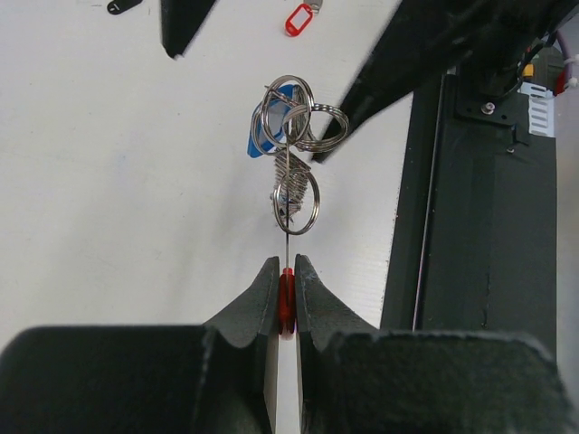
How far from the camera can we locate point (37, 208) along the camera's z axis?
36.2cm

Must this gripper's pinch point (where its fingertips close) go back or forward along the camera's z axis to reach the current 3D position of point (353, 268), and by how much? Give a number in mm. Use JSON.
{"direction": "forward", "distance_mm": 202}

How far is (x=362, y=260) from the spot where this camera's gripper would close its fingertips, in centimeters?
21.8

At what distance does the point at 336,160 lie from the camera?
1.275 feet

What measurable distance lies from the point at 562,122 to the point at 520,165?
8.6 cm

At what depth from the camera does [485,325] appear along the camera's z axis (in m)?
0.334

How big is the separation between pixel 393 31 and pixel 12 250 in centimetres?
40.0

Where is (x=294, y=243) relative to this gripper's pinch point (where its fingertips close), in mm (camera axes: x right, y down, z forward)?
(5, 4, 209)

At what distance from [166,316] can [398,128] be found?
317mm

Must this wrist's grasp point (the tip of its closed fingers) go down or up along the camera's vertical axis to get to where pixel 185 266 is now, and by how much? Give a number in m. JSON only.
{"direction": "down", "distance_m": 0.026}

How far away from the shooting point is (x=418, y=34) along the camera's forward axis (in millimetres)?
106

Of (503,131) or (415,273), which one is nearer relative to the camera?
(415,273)

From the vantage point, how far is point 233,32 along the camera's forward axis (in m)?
0.439

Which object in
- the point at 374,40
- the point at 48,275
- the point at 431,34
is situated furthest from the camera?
the point at 374,40

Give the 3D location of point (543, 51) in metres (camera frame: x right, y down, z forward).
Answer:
(0.316, -0.214, 0.441)

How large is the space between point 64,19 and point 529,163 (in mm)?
581

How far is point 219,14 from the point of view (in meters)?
0.447

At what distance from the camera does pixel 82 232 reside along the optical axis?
35.5cm

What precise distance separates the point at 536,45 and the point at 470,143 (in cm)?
12.0

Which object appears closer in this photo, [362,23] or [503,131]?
[503,131]

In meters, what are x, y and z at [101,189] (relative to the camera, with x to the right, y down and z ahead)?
(-0.199, -0.035, 0.370)

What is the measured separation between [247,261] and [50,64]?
33.9 cm

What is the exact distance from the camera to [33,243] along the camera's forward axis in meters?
0.350

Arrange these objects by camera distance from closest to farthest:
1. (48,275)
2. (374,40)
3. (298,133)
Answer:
(298,133)
(48,275)
(374,40)

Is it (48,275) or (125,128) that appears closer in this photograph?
(48,275)

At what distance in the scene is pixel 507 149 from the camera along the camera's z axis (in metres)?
0.394

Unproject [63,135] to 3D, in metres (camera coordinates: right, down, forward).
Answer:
(-0.252, -0.097, 0.388)
